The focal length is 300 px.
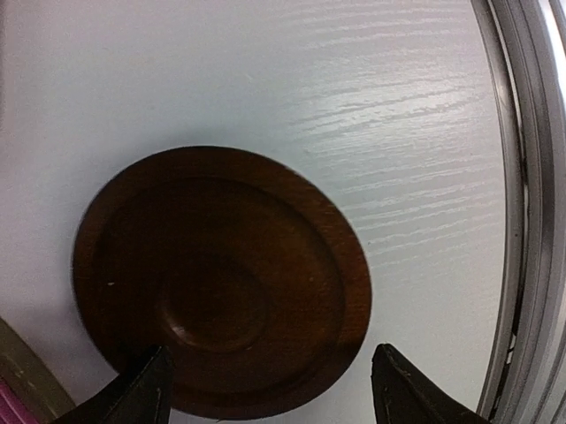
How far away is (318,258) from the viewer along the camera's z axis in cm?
9.5

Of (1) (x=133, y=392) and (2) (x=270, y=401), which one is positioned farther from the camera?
(2) (x=270, y=401)

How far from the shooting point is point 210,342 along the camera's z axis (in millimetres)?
102

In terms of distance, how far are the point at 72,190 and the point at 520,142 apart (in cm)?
18.2

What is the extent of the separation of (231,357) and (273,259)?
0.141 ft

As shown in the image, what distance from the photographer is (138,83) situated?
0.09 m

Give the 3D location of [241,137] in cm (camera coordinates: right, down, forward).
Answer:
(-1.0, -2.2, 9.5)

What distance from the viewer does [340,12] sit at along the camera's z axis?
0.285 feet

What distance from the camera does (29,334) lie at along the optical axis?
0.11 m

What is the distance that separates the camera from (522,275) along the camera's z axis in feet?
0.34

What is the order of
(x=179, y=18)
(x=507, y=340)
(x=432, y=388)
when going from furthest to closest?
(x=507, y=340)
(x=179, y=18)
(x=432, y=388)

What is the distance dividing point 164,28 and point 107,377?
153 millimetres

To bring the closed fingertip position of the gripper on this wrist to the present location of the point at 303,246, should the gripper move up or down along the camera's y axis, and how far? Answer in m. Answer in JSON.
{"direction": "up", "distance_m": 0.040}

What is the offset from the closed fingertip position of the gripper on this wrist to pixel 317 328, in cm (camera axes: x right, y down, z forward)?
(1.5, -1.0, 0.7)

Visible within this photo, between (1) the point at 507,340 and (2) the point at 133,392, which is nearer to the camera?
(2) the point at 133,392

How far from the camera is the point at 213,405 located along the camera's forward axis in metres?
0.10

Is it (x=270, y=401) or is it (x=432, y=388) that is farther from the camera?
(x=270, y=401)

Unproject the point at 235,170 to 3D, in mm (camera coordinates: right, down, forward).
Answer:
(-11, -11, 89)

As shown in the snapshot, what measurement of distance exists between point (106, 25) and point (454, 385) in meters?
0.22

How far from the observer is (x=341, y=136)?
0.311 feet

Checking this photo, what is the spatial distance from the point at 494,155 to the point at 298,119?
7.9 cm

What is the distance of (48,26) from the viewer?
8.5 cm

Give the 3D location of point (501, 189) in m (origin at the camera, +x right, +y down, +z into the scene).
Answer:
(0.091, -0.007, 0.097)

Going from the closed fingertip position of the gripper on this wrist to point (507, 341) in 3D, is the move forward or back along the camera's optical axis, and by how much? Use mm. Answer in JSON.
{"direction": "forward", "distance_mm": 19}

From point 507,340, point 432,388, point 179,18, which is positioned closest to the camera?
point 432,388

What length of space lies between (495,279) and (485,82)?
82 mm

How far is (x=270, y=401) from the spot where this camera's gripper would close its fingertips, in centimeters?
2.7
